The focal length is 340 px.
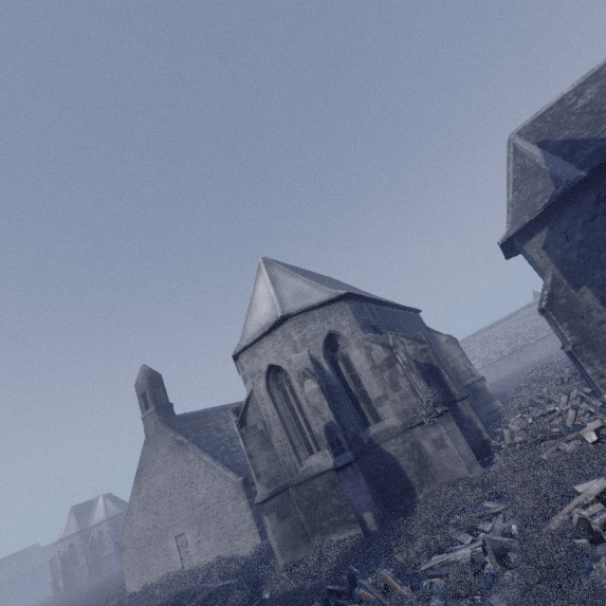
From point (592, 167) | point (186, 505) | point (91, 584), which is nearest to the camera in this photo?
point (592, 167)

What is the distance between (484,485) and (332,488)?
449cm

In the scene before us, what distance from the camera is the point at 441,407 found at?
35.6 ft

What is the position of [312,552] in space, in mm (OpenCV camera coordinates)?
(279, 7415, 9789)

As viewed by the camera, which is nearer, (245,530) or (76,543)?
(245,530)

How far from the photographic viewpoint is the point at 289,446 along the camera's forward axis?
471 inches

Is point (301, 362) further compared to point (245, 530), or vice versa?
point (245, 530)

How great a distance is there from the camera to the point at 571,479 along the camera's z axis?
6.69m

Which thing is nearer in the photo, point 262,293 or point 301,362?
point 301,362

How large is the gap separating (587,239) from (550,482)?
946cm

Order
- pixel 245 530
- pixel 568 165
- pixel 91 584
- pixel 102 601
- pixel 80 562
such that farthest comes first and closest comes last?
pixel 80 562, pixel 91 584, pixel 102 601, pixel 245 530, pixel 568 165

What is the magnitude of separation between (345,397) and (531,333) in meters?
57.4

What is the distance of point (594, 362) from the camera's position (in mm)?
12615

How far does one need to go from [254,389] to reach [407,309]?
1069 centimetres

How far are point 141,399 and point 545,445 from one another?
75.3 feet

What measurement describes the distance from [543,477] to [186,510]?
18977 mm

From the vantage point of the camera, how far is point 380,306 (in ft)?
53.8

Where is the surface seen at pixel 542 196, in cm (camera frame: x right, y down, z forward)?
(938, -416, 1341)

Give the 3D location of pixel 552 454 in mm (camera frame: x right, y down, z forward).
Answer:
(6462, 3938, 8635)

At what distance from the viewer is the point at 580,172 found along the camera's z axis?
11.7 m

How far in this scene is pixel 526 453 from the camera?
9791 millimetres

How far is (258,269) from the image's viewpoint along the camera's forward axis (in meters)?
16.6

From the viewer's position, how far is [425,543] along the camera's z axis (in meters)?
6.89
